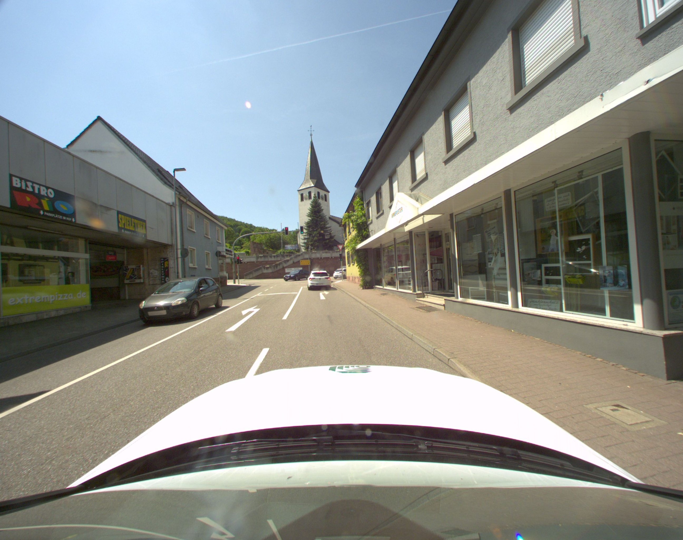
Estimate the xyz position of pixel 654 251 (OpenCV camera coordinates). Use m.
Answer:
(3.92, -0.22, 3.25)

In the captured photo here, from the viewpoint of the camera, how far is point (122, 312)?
1077 cm

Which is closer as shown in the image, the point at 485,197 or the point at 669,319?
the point at 669,319

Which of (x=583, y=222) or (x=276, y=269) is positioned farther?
(x=276, y=269)

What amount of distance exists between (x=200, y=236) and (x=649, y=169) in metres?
23.6

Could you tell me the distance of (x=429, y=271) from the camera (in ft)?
32.3

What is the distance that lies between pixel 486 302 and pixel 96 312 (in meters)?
14.6

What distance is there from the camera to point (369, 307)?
383 inches

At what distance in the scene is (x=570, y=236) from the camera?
4606 millimetres

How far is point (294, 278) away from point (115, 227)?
24.7 m

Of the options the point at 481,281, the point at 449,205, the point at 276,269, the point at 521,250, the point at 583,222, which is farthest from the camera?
the point at 276,269

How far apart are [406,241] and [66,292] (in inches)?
576

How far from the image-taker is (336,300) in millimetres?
12176

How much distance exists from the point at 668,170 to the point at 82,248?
58.2 ft

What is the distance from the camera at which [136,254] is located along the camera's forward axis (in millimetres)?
15296

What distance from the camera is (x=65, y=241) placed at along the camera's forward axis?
11.0m

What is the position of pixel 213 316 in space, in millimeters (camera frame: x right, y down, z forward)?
(-4846, 1722, 9307)

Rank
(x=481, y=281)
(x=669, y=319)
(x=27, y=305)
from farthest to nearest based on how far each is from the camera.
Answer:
1. (x=27, y=305)
2. (x=481, y=281)
3. (x=669, y=319)

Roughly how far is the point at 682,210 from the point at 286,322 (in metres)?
7.78

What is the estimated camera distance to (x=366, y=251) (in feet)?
54.6

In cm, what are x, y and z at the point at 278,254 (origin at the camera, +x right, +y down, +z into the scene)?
(-1578, -320, 5974)

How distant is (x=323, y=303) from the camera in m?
11.4

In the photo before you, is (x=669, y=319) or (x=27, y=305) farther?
(x=27, y=305)
